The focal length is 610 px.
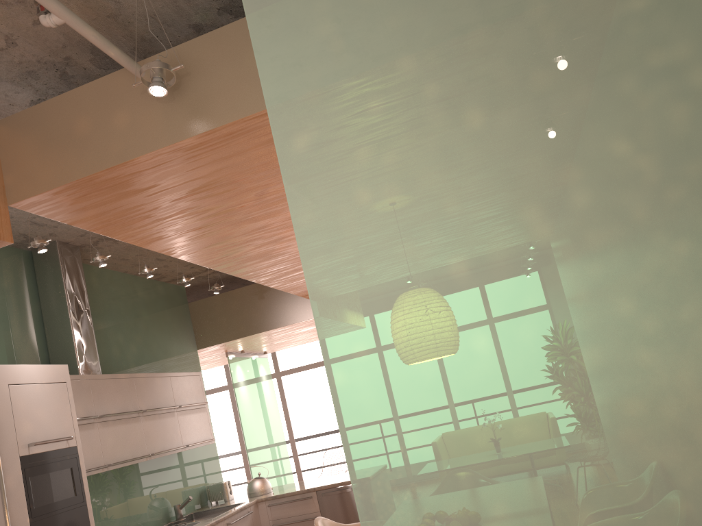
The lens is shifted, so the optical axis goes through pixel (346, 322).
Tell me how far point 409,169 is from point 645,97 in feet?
1.32

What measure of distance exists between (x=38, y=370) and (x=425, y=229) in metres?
3.39

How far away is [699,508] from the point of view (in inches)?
36.9

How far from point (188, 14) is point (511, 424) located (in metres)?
2.39

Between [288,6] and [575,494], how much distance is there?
3.42 ft

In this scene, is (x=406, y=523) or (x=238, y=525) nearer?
(x=406, y=523)

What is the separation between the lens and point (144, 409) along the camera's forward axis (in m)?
5.21

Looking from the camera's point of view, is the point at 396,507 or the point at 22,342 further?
the point at 22,342

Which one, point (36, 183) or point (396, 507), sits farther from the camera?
point (36, 183)

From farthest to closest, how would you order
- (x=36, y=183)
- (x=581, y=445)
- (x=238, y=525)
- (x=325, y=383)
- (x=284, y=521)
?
(x=325, y=383) > (x=284, y=521) > (x=238, y=525) > (x=36, y=183) > (x=581, y=445)

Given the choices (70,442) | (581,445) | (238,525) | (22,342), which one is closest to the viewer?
(581,445)

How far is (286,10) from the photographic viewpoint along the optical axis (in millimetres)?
1188

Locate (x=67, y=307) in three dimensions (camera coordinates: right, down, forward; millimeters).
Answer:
(-2195, -114, 4759)

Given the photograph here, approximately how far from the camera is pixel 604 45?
1021 millimetres

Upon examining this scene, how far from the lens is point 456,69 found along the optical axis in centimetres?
109

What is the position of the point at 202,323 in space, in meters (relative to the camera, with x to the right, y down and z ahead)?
(-1.70, 0.02, 7.12)

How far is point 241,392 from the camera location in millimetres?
8030

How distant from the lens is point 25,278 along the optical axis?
4808 mm

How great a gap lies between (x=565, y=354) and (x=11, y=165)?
260 cm

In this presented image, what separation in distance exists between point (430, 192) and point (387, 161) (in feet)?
0.33

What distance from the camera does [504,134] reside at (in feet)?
3.47

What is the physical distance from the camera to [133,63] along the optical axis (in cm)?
244

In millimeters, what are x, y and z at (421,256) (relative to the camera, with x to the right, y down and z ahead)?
(135, -117, 1082)
